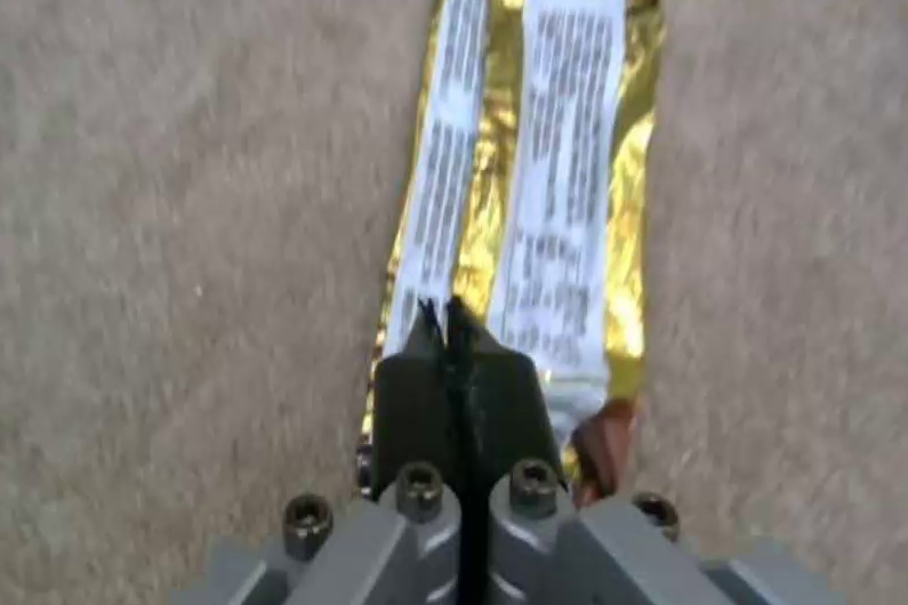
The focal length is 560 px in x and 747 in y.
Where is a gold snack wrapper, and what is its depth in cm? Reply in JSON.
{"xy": [547, 2], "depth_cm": 17.7}
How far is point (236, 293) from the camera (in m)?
0.148
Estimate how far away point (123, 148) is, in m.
0.153
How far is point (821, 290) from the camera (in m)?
0.168
